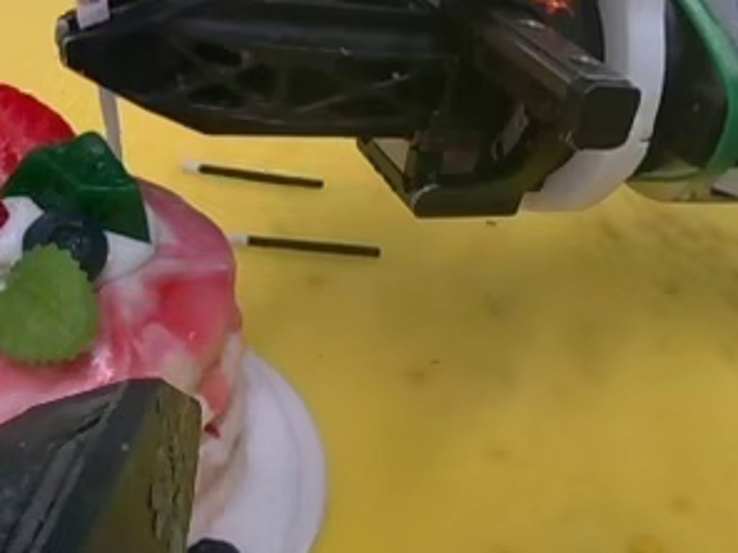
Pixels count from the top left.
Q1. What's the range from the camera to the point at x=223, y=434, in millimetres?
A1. The depth is 213 millimetres.

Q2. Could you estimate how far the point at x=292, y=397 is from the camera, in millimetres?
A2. Its depth is about 254 millimetres.

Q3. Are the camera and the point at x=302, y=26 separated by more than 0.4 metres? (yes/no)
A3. no

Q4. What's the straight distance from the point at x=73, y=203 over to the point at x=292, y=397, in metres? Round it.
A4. About 0.09 metres apart.

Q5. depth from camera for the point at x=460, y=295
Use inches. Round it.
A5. 12 inches.

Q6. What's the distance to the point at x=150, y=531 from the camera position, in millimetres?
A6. 83 millimetres from the camera.

